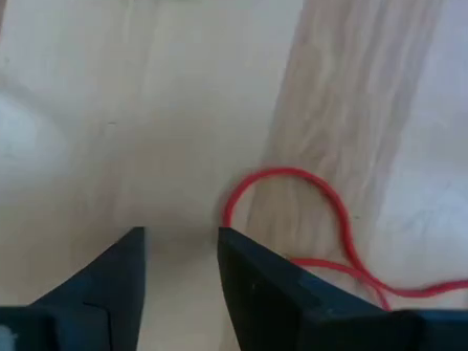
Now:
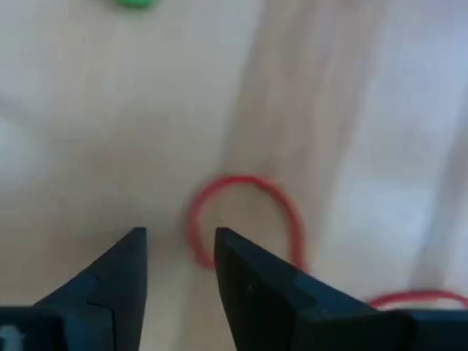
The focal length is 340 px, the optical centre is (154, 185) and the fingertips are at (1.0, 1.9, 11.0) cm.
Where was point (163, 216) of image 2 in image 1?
[197, 209]
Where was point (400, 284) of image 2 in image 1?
[465, 272]
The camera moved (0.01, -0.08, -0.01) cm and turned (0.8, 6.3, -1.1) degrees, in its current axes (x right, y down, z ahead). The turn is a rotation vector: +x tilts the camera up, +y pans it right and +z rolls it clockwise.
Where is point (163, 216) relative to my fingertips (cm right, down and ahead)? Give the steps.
Match in image 1: (197, 209)
Lens distortion: small
Without the rotation = (197, 209) rotated by (-0.8, -6.3, 1.1) degrees = (159, 214)
Disparity in x = 159 - 163 = -4 px, too small to triangulate
Estimated depth ~ 11.0 cm
Right of the camera = (x - centre x) * depth / focal length = (163 - 154) * 11.0 / 340 = 0.3 cm
Down from the camera = (y - centre y) * depth / focal length = (216 - 185) * 11.0 / 340 = 1.0 cm
From the fingertips = (right, down, depth) - fingertips = (0.3, 1.0, 11.0) - (1.0, 1.9, 11.0) = (-0.7, -0.9, 0.0) cm
Would closing now pinch that exact spot? yes
